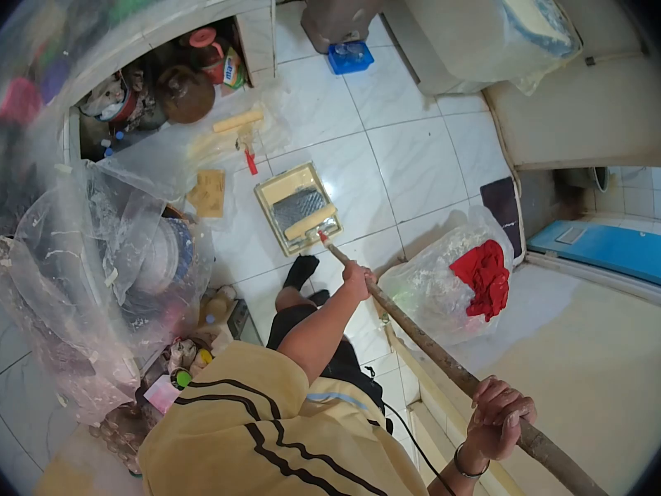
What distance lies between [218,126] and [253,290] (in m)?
0.785

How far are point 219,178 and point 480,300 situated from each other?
1.224m

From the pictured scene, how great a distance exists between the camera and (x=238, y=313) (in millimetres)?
992

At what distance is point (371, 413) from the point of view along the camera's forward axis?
395 millimetres

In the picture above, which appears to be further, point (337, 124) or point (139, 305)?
point (337, 124)

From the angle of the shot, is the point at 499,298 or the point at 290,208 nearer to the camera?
the point at 499,298

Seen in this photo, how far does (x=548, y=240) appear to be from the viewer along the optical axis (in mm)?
1310

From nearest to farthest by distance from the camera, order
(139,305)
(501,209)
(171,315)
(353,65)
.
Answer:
1. (139,305)
2. (171,315)
3. (353,65)
4. (501,209)

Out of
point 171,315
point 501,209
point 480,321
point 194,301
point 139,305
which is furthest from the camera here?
point 501,209

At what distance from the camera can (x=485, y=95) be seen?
117.7 cm

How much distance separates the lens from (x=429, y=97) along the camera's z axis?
1.137m

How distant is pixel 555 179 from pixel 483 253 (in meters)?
1.505

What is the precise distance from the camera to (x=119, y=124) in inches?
25.99

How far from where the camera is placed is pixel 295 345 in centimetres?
36.2

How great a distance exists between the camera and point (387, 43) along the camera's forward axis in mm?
1032

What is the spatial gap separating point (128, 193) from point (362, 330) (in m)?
1.337

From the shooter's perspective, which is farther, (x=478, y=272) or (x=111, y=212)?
(x=478, y=272)

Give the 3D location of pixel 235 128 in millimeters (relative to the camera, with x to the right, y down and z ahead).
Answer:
(-442, -558, 1038)

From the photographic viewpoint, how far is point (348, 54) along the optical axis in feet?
3.161

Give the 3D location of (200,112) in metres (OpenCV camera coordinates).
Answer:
(-0.579, -0.609, 0.914)

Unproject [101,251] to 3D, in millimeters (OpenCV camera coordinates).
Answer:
(-687, 11, 535)

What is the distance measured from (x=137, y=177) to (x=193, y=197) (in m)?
0.348

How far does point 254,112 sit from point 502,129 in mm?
1412
